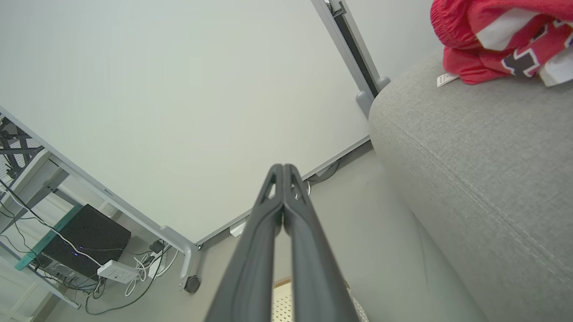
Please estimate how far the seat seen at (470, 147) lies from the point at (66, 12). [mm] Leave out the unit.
926
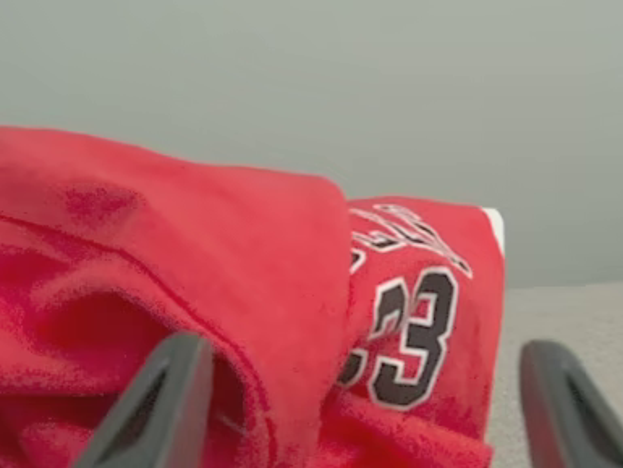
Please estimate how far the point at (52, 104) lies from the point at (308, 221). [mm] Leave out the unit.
494
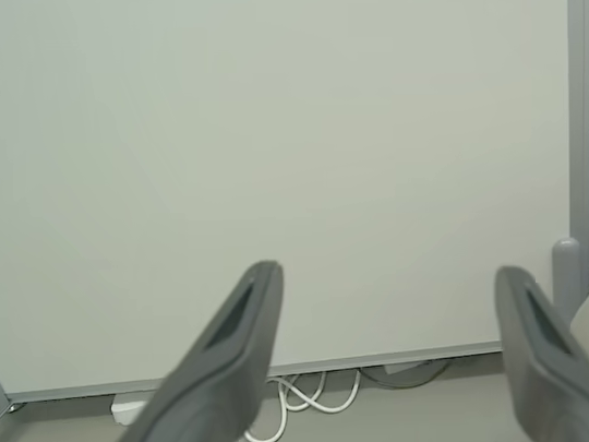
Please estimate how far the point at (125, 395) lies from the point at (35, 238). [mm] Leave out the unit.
319
